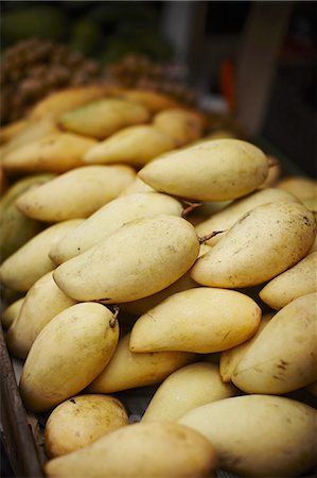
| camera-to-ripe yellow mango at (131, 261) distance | 77.8 cm |
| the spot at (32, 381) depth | 78.8 cm |
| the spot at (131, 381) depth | 80.3 cm |
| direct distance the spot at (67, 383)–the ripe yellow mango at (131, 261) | 12.7 cm |
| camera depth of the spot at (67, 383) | 77.9 cm |
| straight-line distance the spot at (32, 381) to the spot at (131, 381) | 9.4 cm |
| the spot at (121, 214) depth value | 87.0 cm |
